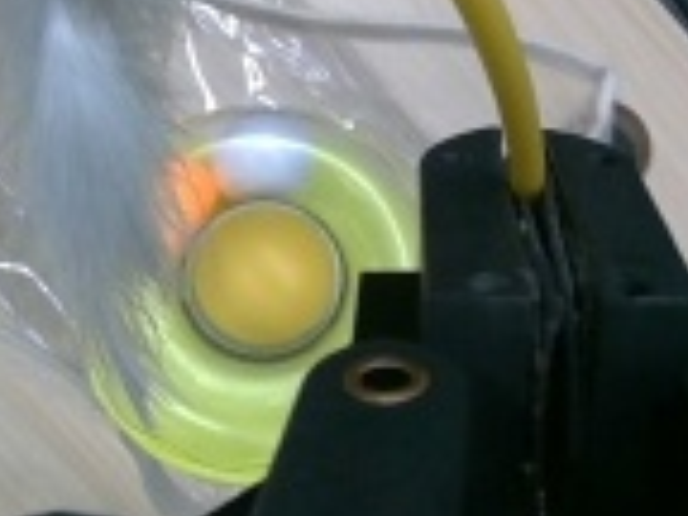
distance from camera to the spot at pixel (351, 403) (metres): 0.072
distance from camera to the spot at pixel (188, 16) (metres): 0.507
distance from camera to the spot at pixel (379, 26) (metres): 0.527
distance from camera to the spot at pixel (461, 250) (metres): 0.088
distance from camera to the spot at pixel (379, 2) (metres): 0.531
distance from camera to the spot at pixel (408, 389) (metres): 0.074
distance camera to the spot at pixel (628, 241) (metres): 0.087
